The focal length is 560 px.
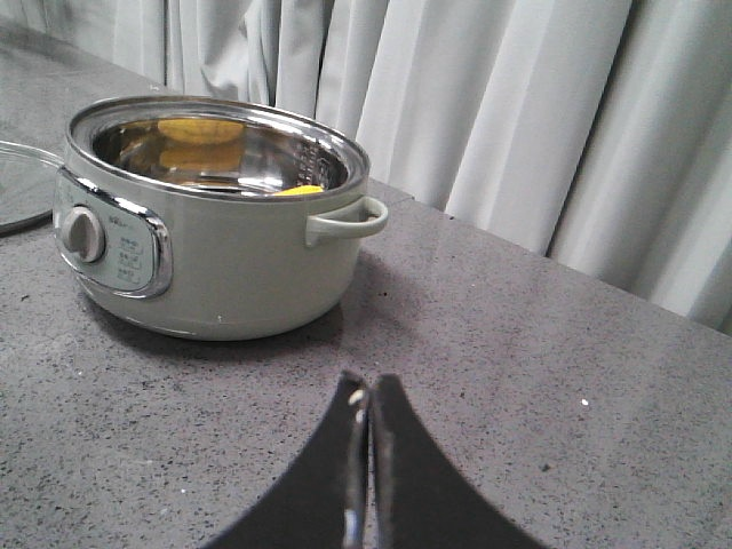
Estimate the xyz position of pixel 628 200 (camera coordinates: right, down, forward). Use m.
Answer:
(0.299, -0.072, 0.654)

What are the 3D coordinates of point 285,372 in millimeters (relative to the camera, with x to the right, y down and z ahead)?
(-65, 83, 427)

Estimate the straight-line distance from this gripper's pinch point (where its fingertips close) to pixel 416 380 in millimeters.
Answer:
341

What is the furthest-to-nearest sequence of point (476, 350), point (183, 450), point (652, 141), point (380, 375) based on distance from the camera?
point (652, 141), point (476, 350), point (380, 375), point (183, 450)

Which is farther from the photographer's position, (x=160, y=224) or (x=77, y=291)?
(x=77, y=291)

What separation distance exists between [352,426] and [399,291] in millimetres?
480

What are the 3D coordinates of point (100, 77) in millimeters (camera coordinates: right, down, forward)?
(-504, -346, 1053)

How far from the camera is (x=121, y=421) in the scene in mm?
357

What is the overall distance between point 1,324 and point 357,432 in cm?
42.1

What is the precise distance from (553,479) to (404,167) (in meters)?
0.522

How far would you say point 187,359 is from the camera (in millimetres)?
418

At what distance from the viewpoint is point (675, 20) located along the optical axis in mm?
575

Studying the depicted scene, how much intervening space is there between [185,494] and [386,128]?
0.600 metres

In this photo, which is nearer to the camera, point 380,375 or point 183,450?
point 183,450

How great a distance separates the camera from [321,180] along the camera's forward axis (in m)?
0.540

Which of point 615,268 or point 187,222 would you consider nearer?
point 187,222

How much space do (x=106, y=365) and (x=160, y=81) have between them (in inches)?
33.60

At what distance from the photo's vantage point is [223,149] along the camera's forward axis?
1.829 ft

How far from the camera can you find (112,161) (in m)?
0.459

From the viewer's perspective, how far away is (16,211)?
1.857ft

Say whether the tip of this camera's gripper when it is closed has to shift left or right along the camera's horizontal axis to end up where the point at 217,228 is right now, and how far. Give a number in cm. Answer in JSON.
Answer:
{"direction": "left", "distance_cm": 10.2}

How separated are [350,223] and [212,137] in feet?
0.741

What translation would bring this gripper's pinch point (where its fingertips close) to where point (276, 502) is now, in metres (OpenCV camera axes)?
(-0.013, -0.001, -0.045)

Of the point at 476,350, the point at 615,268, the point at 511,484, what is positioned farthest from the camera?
the point at 615,268

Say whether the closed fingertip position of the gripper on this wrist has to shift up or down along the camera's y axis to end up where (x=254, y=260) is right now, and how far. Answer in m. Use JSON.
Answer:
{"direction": "up", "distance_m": 0.034}

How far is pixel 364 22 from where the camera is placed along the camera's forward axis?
786mm

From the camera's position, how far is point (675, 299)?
0.664 meters
